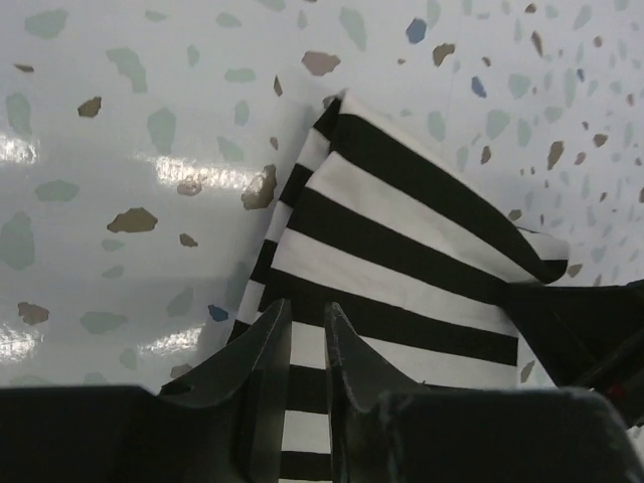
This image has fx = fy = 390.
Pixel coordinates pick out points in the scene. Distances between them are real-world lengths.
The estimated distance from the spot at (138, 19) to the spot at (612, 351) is 27 cm.
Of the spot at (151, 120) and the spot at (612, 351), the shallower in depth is the spot at (151, 120).
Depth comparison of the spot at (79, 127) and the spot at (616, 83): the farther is the spot at (616, 83).
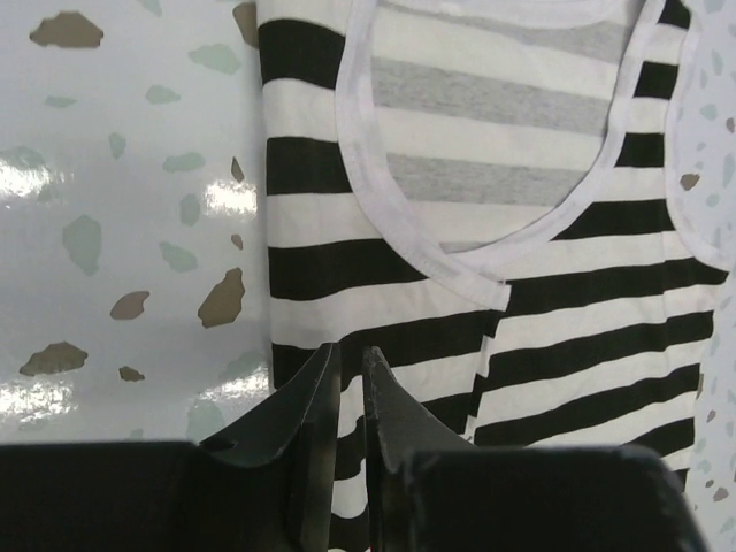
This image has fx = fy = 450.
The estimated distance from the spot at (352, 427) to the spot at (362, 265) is 7 cm.
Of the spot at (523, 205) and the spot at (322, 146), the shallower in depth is the spot at (322, 146).
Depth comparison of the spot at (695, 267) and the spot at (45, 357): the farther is the spot at (695, 267).
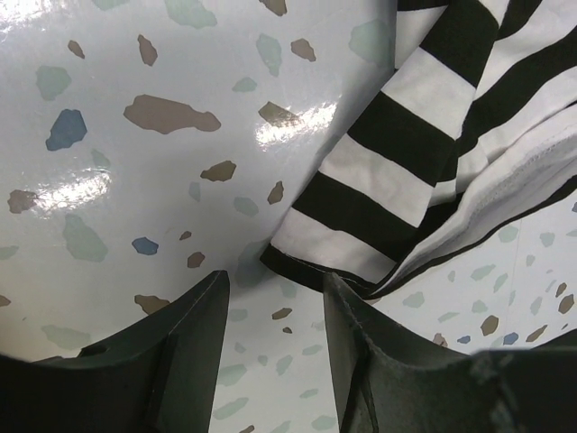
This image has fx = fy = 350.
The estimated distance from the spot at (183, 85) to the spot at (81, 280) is 9 cm.
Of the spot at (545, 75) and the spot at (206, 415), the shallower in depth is the spot at (206, 415).
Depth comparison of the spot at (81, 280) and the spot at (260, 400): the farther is the spot at (260, 400).
